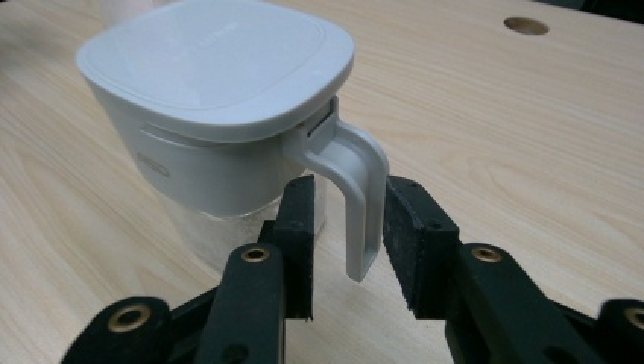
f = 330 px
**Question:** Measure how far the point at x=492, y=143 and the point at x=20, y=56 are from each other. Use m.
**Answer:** It's about 0.446 m.

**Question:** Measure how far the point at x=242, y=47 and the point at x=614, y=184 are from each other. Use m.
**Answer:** It's about 0.258 m.

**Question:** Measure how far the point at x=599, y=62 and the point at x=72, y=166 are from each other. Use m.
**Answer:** It's about 0.479 m.

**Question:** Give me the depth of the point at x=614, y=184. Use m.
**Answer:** Depth: 0.225 m.

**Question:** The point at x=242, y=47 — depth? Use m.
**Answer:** Close to 0.117 m.

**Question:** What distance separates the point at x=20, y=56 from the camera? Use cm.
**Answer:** Approximately 32.6 cm.

